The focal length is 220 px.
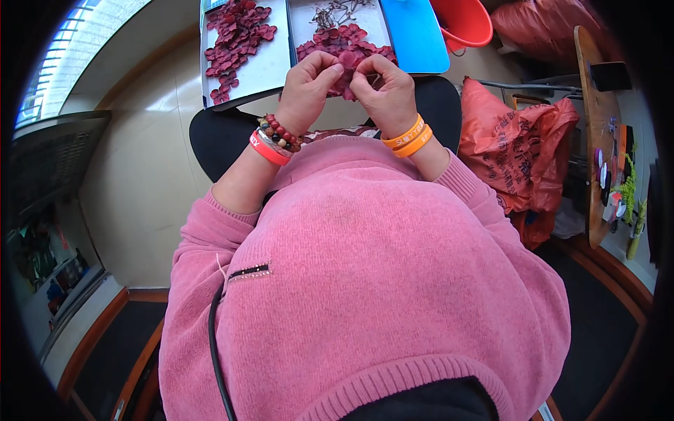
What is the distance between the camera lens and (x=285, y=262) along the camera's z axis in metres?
0.136

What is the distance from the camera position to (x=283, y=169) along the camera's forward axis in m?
0.309

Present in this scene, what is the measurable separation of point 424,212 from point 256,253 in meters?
0.127

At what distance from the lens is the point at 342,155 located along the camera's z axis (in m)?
0.287

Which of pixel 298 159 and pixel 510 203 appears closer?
pixel 298 159

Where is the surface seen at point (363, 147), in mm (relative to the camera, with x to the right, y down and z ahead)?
(41, -97, 302)

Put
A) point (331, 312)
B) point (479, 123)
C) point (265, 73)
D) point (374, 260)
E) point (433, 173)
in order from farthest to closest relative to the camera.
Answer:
point (479, 123)
point (265, 73)
point (433, 173)
point (374, 260)
point (331, 312)

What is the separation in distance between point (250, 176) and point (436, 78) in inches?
20.19

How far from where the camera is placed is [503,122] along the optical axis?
493 millimetres

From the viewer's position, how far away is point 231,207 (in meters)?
0.255

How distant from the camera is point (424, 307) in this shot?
0.133 metres

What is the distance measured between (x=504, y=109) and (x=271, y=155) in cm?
82.0

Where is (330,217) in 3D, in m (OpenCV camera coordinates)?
(-0.003, 0.003, 0.155)

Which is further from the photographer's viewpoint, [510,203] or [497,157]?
[510,203]

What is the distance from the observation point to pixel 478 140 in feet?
1.734

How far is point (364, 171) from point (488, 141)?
1.958ft

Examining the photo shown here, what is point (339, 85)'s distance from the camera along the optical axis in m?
0.248

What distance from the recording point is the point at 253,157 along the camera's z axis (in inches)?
9.52

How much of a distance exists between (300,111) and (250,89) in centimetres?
27.6

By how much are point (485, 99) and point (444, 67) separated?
337 mm

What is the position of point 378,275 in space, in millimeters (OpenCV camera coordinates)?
(31, 43, 145)

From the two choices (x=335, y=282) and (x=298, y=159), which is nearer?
(x=335, y=282)

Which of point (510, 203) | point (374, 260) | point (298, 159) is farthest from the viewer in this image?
point (510, 203)
